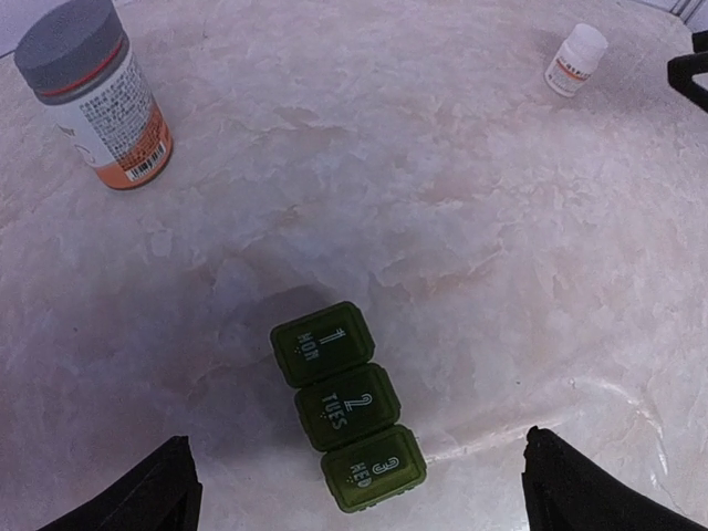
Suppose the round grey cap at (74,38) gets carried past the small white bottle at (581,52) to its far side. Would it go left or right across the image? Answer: Right.
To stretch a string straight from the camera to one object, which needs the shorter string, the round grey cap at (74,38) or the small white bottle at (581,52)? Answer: The round grey cap.
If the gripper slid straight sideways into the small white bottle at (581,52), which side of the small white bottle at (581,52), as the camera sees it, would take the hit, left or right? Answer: Left.
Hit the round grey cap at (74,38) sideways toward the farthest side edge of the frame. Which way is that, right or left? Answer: Right.
